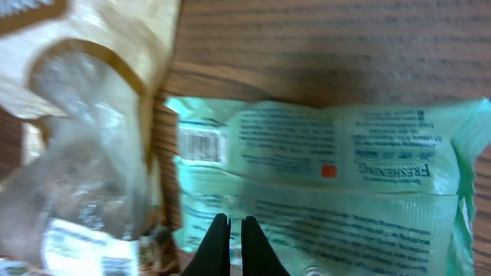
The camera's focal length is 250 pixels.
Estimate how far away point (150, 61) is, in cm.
12.4
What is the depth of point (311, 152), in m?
0.11
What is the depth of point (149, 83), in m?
0.12
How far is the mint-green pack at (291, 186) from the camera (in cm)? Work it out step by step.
Physical size: about 13.2 cm
Endpoints: (181, 186), (473, 187)
Size in the image = sqrt((473 - 181)^2 + (187 - 186)^2) = 292 px
Distance from the camera = focal length * physical size / size in the image = 250 * 13.2 / 292 = 11.3 cm
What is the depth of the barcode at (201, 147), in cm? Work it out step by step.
Physical size: about 1.7 cm
Endpoints: (200, 162), (203, 130)
Size in the image = sqrt((203 - 200)^2 + (162 - 130)^2) = 32 px
Distance from the camera = focal length * physical size / size in the image = 250 * 1.7 / 32 = 13.3 cm
